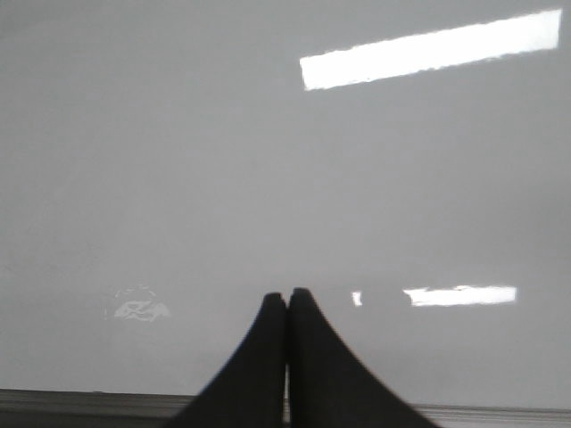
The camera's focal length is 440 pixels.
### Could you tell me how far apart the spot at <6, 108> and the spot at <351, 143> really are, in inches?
about 14.9 in

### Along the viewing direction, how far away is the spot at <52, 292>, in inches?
about 16.7 in

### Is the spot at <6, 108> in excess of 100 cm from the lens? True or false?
false

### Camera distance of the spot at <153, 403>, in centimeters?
about 38.4 cm

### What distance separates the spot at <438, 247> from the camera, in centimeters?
about 35.7 cm

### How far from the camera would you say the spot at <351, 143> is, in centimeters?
about 38.9 cm

